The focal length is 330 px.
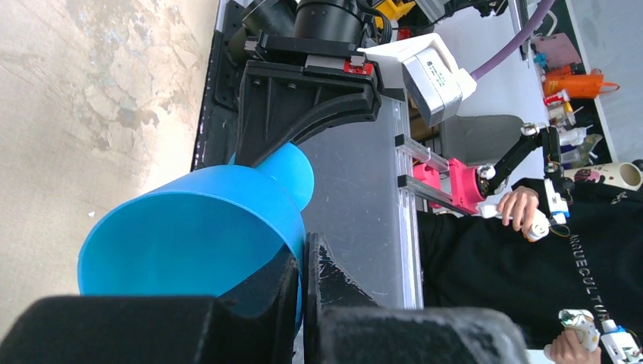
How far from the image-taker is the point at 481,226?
41.25 inches

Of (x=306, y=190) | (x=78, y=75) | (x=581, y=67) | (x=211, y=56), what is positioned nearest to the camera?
(x=306, y=190)

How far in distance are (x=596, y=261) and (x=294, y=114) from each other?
3.094ft

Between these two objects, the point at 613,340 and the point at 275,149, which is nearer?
the point at 275,149

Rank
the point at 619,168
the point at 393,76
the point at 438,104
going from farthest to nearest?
1. the point at 619,168
2. the point at 393,76
3. the point at 438,104

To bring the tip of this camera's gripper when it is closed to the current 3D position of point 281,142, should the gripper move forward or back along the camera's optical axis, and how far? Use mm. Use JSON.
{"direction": "forward", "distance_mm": 102}

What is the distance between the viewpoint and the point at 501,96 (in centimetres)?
236.7

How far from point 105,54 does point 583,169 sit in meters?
2.450

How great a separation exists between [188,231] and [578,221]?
41.97 inches

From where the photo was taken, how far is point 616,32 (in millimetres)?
2200

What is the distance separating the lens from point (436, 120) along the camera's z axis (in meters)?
0.231

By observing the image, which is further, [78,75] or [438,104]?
[78,75]

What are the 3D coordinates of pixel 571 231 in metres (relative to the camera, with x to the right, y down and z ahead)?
(0.674, 0.128, 0.887)

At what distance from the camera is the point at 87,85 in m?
0.369

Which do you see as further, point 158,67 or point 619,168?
point 619,168

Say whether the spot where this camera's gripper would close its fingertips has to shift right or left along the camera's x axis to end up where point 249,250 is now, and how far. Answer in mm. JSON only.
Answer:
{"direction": "left", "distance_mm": 32}

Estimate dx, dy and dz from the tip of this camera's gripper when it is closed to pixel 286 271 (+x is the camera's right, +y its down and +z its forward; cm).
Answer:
(-0.4, 0.1, -4.9)

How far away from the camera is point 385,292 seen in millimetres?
683

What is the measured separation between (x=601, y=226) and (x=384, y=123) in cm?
64.1

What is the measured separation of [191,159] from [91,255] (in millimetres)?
345

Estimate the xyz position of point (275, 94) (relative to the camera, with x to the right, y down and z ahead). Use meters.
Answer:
(-0.038, -0.069, 0.247)

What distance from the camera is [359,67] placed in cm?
22.0

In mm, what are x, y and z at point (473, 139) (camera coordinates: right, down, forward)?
(1058, -325, 2335)

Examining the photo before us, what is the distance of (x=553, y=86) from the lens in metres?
2.263

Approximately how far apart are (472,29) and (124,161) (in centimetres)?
293.2

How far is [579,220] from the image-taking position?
89.3 cm

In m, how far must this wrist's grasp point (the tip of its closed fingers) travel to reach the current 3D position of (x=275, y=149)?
0.120
